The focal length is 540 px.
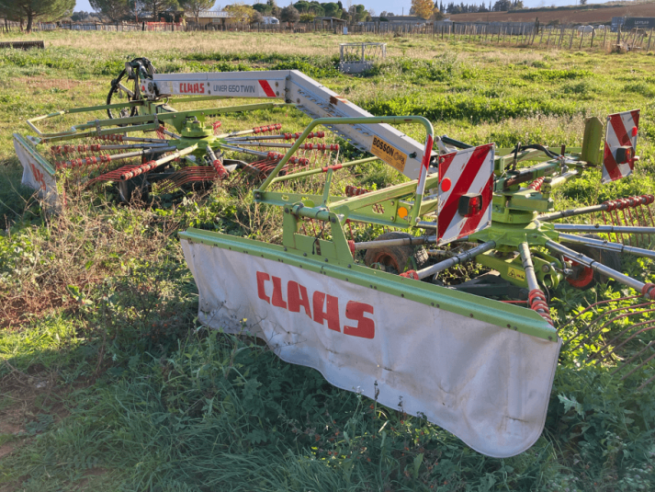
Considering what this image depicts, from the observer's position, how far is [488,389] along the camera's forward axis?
2669mm

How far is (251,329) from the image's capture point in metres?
3.79

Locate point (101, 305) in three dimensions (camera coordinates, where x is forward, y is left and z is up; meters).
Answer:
(4.12, 1.73, -0.46)

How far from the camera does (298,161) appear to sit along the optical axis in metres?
7.18

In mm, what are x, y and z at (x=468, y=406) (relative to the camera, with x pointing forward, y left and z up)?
(2743, -709, -802)

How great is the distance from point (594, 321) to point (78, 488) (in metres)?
3.16

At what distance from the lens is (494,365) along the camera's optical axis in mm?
2626

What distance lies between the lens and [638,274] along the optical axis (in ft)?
15.4

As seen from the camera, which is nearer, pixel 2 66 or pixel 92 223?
pixel 92 223

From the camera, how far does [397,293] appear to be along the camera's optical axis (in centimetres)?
292

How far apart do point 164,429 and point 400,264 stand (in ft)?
7.19

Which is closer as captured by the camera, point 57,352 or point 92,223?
point 57,352

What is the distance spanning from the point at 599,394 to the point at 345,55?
864 inches

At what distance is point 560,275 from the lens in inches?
160

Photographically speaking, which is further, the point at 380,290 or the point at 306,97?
the point at 306,97

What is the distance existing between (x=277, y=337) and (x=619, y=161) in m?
3.13

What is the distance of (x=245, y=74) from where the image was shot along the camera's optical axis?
20.0ft

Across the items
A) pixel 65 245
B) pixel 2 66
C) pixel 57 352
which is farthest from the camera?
pixel 2 66

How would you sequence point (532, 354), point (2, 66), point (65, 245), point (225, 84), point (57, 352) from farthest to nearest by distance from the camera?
point (2, 66), point (225, 84), point (65, 245), point (57, 352), point (532, 354)

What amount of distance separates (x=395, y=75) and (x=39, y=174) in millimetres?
14529

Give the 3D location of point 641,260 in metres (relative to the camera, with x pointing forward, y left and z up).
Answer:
(4.70, -2.67, -0.13)

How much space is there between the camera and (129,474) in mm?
2920

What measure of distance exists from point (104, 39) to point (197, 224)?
36535 millimetres
